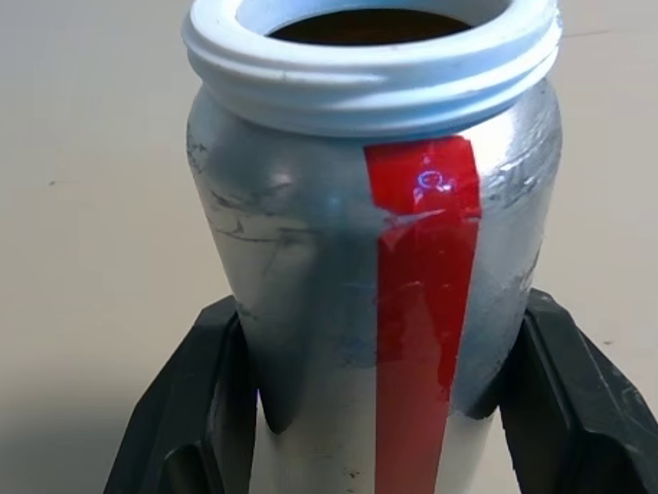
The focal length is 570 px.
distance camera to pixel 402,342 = 0.079m.
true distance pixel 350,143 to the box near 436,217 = Not in view.
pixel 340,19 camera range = 0.089m.
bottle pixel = 377,221
